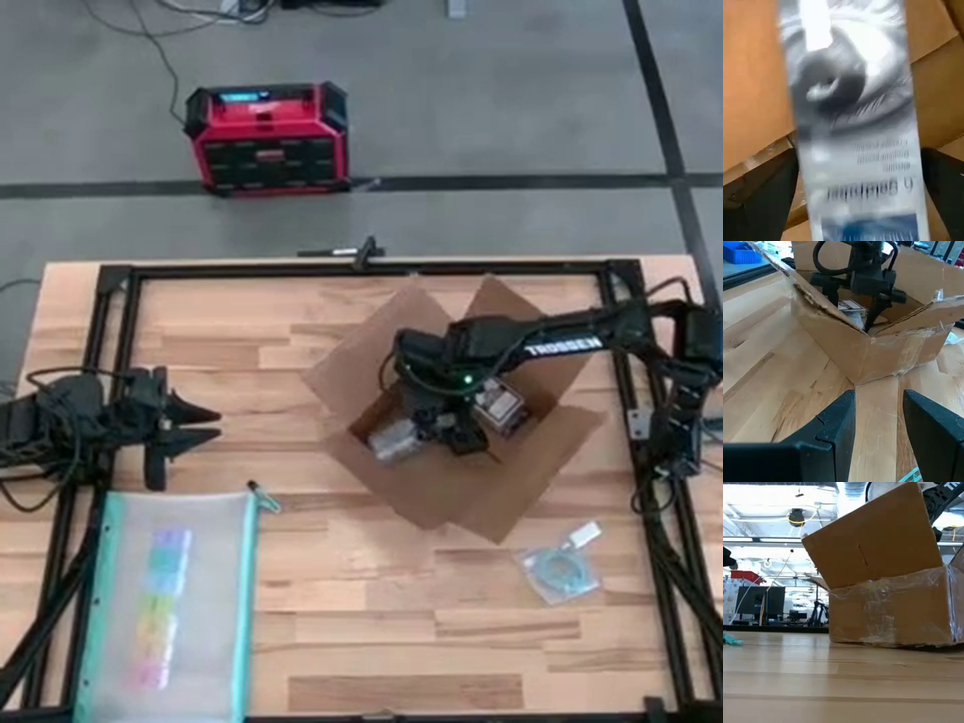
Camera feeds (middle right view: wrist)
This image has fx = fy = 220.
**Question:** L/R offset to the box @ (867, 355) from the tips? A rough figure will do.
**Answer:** 4 millimeters to the left

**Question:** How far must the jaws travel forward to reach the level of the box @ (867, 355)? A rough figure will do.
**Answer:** 182 millimeters

